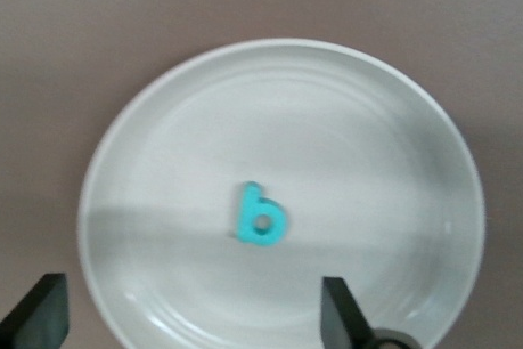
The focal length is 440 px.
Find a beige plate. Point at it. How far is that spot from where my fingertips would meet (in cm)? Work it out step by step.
Where the fingertips would meet: at (198, 287), depth ≈ 16.4 cm
Beige plate: at (407, 137), depth ≈ 21.9 cm
Ahead = object depth - fingertip depth = 21.9 - 16.4 = 5.5 cm
Right of the fingertips ≈ 10.0 cm
Down from the fingertips ≈ -5.5 cm
Distance = sqrt(ahead^2 + right^2 + down^2) = sqrt(5.5^2 + 10.0^2 + (-5.5)^2) = 12.7 cm
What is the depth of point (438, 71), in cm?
22.1
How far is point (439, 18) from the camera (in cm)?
21.6
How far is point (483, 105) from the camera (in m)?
0.224
